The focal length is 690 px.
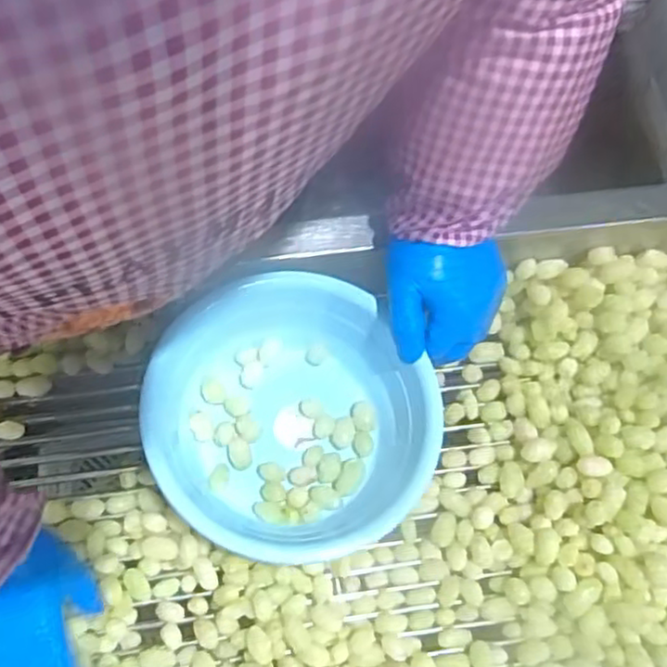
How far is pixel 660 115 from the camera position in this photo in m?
1.153

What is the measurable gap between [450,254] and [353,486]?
194 mm

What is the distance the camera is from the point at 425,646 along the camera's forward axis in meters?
0.546

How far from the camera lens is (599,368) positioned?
2.059 ft

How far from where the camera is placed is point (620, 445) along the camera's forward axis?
1.916ft

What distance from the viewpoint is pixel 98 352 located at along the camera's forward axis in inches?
22.67

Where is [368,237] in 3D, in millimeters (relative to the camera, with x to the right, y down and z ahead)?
(25, -73, 558)

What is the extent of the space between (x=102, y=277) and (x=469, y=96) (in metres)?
0.247

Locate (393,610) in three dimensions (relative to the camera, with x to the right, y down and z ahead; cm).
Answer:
(4.7, 22.6, 55.0)

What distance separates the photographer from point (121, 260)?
1.184 ft

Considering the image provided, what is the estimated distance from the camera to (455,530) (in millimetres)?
575

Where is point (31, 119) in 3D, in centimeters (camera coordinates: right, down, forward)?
(-7.6, -5.3, 17.0)

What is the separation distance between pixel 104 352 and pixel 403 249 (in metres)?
0.264

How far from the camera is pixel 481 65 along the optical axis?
0.433 metres

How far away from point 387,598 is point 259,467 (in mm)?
150

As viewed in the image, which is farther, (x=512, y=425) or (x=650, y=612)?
(x=512, y=425)

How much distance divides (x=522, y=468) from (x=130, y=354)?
349 millimetres

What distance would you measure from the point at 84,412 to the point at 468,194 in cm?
36.0

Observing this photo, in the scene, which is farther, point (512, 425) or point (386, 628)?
point (512, 425)

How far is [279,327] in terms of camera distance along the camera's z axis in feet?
1.900
